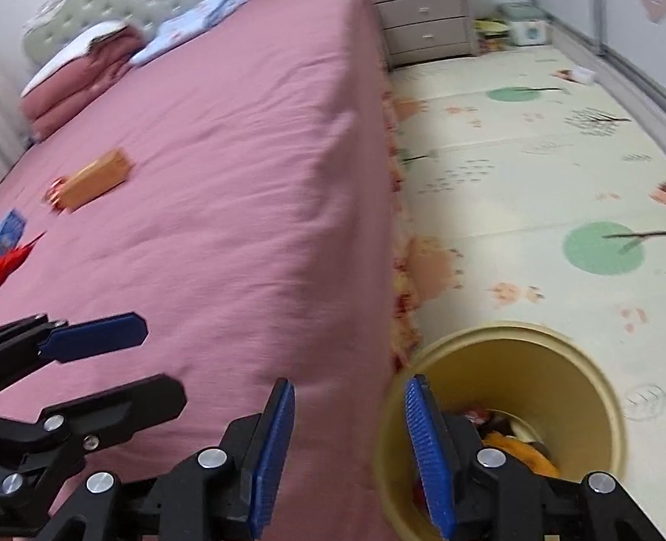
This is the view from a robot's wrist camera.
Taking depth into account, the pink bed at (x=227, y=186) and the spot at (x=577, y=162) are 98.0 centimetres apart.
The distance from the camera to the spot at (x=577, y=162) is 87.6 centimetres.
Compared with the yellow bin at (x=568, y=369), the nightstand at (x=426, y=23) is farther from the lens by 98.7 centimetres.
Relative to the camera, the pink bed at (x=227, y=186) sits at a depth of 32.0 centimetres.
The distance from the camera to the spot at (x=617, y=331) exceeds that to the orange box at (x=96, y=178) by 16.3 centimetres.
